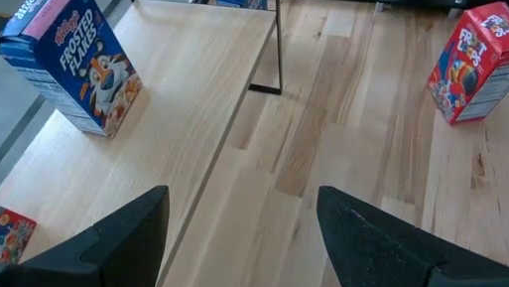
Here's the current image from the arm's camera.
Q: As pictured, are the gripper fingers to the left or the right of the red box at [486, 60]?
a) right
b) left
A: b) left
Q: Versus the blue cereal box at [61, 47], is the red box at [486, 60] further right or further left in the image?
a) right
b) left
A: a) right
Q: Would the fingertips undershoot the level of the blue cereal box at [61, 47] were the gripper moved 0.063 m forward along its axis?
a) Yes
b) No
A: a) Yes
